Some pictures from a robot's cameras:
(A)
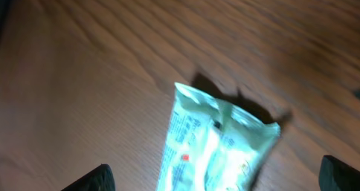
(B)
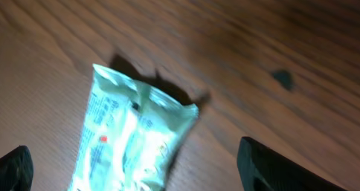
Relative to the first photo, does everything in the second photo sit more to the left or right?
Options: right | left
left

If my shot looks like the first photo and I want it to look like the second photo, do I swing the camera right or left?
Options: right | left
right

